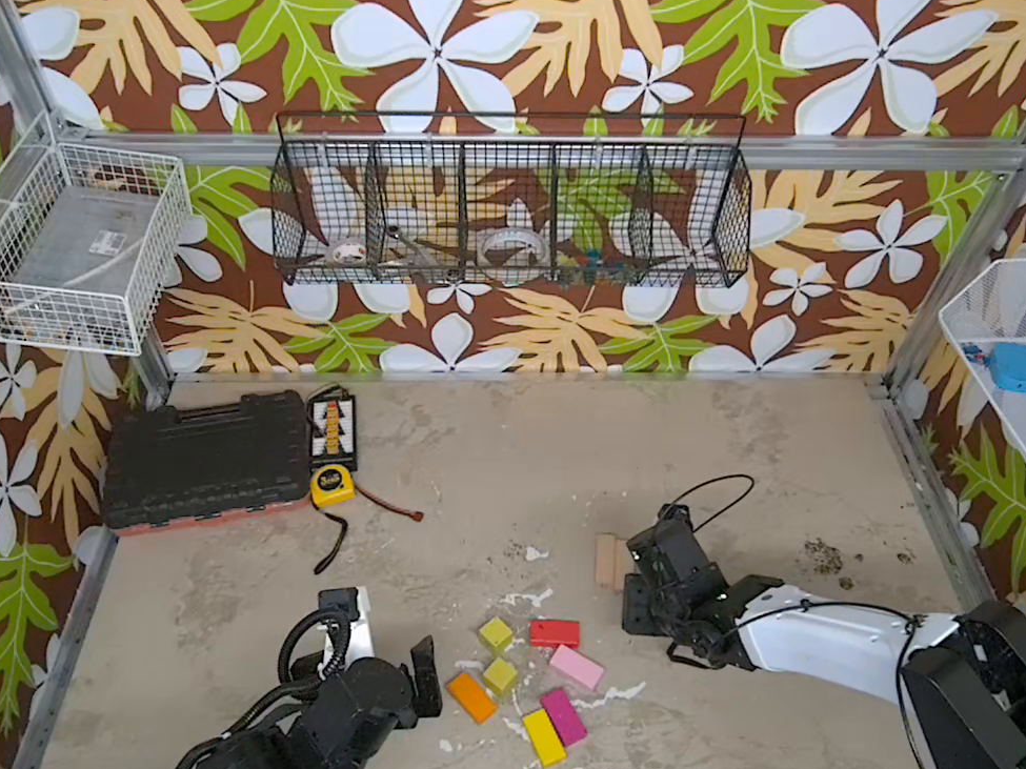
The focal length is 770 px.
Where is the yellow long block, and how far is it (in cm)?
(545, 739), 86.7 cm
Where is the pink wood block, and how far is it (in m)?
(566, 660), 0.921 m
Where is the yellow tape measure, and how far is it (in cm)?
(333, 484), 106.7 cm
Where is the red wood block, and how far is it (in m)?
(540, 633), 0.945 m
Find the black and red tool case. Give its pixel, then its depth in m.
(166, 463), 1.071 m
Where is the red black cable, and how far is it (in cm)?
(414, 513), 106.6 cm
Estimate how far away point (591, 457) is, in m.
1.142
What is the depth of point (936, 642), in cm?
50.8
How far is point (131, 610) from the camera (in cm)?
97.9
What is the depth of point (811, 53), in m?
0.871
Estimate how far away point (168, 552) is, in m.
1.031
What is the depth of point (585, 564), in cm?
101.4
